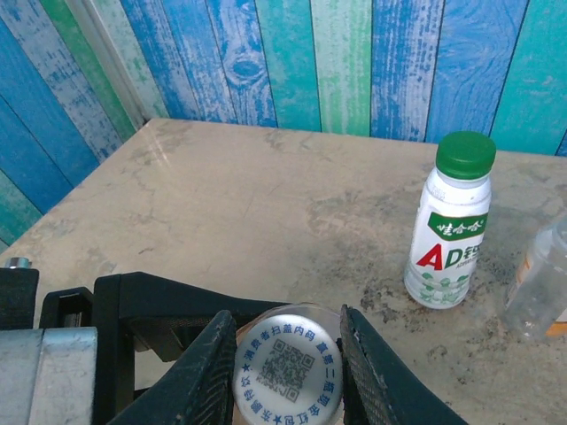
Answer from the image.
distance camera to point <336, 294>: 42 centimetres
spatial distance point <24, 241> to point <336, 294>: 54 centimetres
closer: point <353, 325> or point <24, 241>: point <353, 325>
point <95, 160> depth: 77 centimetres
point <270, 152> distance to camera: 64 centimetres
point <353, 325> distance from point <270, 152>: 57 centimetres
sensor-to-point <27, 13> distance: 60 centimetres
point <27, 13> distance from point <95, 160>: 29 centimetres
